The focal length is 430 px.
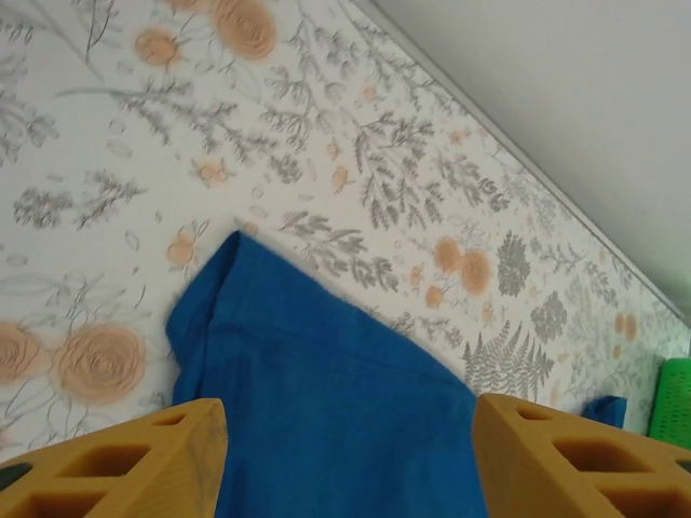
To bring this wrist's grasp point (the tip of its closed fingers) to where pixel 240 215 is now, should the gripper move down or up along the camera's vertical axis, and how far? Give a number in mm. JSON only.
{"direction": "up", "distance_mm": 60}

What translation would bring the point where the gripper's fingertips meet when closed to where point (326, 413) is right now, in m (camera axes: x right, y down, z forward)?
(-0.011, 0.065, 0.179)

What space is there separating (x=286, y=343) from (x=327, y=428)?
0.220 ft

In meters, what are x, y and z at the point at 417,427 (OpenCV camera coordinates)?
(0.057, 0.127, 0.319)

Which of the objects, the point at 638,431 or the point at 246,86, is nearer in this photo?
the point at 246,86

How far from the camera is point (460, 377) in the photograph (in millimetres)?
359

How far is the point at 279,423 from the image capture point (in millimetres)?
252

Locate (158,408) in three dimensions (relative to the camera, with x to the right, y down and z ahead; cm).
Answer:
(-9.5, 7.7, 21.9)

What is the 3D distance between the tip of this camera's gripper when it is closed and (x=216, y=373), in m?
0.15

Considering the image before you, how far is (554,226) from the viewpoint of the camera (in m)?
0.46

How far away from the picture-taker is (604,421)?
50.8 cm

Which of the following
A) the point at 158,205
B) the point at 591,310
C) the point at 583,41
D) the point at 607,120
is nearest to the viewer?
the point at 158,205

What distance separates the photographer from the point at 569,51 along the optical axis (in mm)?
326

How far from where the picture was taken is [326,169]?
282 millimetres

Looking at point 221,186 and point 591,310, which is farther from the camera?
point 591,310

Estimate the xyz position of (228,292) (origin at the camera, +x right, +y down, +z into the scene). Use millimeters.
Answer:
(-61, 18, 231)

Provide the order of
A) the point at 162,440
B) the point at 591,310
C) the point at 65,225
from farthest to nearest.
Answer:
the point at 591,310
the point at 65,225
the point at 162,440

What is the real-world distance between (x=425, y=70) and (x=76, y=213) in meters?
0.27

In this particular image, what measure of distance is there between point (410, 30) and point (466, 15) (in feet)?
0.16

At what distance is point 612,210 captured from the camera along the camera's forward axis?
1.694 feet

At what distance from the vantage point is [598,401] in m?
0.51

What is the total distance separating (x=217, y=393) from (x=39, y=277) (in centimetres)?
10.2

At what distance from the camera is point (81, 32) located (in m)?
0.20

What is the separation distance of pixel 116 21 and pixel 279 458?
0.25m

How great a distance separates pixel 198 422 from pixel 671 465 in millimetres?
76

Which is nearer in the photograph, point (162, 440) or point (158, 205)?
point (162, 440)

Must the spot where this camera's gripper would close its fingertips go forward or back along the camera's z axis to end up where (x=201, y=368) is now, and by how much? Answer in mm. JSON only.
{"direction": "forward", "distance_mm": 128}
